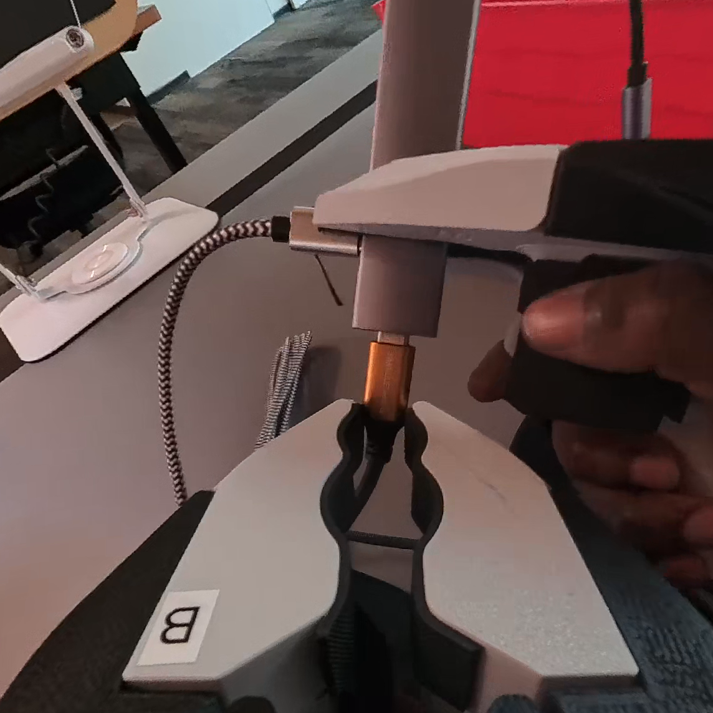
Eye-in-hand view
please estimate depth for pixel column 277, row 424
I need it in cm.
29.3

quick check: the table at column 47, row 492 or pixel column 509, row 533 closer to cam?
pixel column 509, row 533

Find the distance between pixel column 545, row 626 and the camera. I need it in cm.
6.5

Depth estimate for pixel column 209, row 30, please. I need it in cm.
461.0

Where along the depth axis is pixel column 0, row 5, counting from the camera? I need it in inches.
17.2

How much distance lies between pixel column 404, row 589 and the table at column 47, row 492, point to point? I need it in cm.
26.0

